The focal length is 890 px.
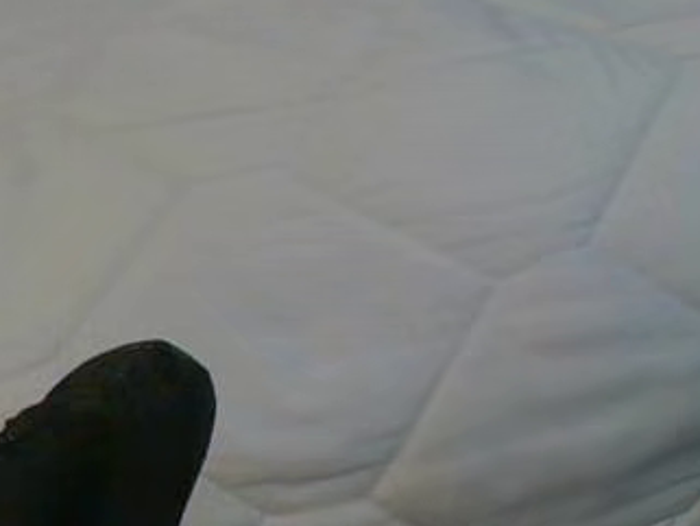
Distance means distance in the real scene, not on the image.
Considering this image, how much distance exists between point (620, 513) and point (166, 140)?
0.219 m

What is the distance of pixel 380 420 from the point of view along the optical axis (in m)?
0.290

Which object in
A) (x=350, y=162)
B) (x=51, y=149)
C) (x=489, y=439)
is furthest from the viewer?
(x=51, y=149)

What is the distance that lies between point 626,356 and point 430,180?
0.299 feet

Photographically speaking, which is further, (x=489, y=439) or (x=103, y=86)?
(x=103, y=86)

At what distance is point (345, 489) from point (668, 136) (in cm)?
16.3

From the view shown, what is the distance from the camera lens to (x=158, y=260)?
0.323 metres

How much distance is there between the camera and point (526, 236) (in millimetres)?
298

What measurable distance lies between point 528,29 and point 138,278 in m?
0.171

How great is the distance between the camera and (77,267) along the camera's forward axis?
32.9 centimetres

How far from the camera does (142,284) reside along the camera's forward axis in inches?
12.57

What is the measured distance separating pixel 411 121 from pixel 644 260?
9.8cm

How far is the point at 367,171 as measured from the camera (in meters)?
0.321

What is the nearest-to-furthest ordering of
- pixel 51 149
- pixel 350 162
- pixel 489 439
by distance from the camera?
pixel 489 439 < pixel 350 162 < pixel 51 149

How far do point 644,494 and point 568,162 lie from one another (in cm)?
11.8

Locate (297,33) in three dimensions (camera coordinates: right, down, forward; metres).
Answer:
(-0.021, -0.091, 0.365)

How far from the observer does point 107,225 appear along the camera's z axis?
13.21 inches

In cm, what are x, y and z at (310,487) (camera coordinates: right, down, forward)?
(-1.3, 7.4, 28.8)

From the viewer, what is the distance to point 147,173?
13.56 inches

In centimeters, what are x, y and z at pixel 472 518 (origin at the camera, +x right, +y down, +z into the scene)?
(4.1, 8.7, 29.3)

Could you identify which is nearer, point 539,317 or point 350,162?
point 539,317

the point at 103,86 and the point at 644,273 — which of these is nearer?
the point at 644,273

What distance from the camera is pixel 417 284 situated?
0.299 meters
